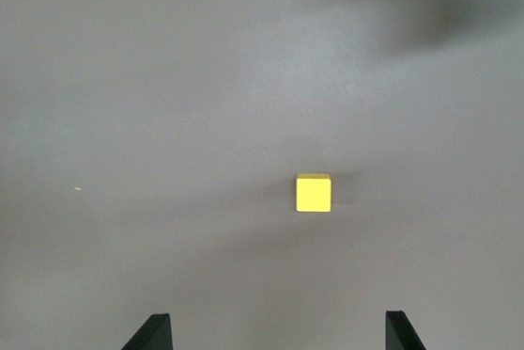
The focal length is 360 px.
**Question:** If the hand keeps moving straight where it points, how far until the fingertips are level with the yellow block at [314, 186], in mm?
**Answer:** 374 millimeters

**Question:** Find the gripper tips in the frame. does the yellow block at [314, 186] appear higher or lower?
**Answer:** higher

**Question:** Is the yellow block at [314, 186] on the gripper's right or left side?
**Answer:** right

